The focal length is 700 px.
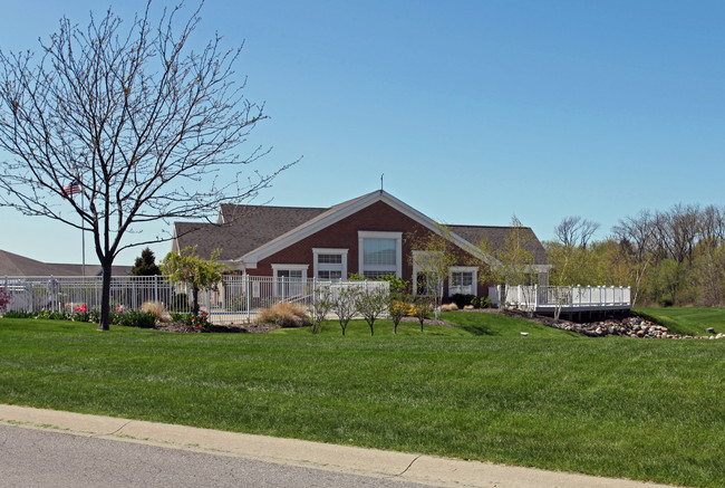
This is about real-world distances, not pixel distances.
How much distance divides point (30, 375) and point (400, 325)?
17.9 meters

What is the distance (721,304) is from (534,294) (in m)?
37.5

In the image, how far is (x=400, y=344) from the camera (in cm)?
1461

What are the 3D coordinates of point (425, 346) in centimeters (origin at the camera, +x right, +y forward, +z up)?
(125, 1384, -203)

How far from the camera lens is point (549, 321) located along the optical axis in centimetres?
3491

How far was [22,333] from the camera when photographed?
63.3 ft

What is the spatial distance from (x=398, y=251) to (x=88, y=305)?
60.3ft

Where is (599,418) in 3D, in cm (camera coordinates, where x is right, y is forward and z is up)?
(286, 844, -210)

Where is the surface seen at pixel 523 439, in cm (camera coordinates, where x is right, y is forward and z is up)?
(177, 770, -215)

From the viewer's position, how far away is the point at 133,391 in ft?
33.9

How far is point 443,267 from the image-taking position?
34000mm

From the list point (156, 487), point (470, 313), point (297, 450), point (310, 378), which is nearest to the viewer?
point (156, 487)

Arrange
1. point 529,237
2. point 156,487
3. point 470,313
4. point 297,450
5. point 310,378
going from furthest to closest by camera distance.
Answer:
1. point 529,237
2. point 470,313
3. point 310,378
4. point 297,450
5. point 156,487

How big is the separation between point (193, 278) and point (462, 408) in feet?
59.6

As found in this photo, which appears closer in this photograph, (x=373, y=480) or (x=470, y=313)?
(x=373, y=480)

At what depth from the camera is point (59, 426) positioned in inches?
342

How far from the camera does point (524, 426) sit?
8.14 m

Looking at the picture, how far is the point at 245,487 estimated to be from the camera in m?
6.28

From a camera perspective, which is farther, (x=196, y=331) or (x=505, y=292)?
(x=505, y=292)

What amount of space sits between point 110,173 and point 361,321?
1206cm

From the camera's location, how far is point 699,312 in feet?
169

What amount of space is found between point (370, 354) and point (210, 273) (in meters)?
13.9
